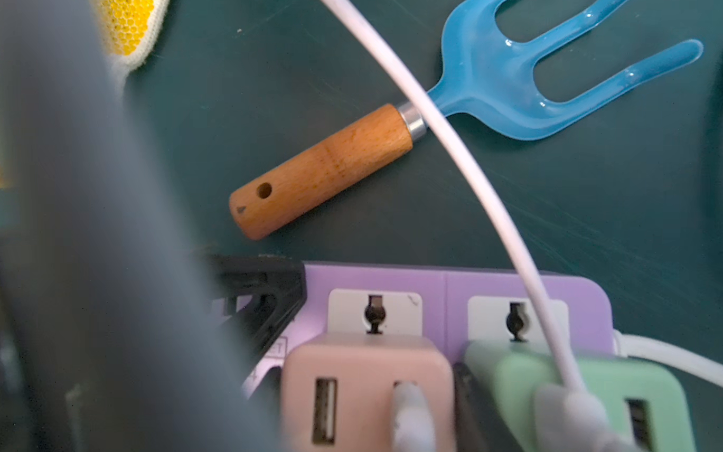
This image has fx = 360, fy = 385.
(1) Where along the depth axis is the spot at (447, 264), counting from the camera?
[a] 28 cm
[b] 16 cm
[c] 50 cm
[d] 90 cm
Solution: [b] 16 cm
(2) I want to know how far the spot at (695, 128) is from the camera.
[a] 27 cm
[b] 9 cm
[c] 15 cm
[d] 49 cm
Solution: [c] 15 cm
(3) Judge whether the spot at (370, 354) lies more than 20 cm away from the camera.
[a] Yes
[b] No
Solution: [b] No
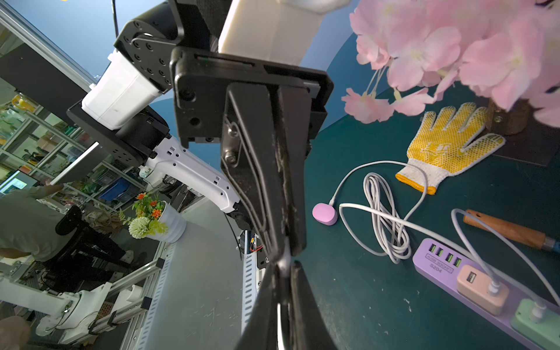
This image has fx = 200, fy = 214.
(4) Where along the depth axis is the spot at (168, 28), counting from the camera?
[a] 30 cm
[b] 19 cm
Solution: [b] 19 cm
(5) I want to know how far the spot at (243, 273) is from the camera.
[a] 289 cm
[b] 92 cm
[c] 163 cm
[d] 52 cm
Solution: [d] 52 cm
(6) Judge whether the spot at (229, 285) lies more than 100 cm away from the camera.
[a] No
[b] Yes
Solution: [a] No
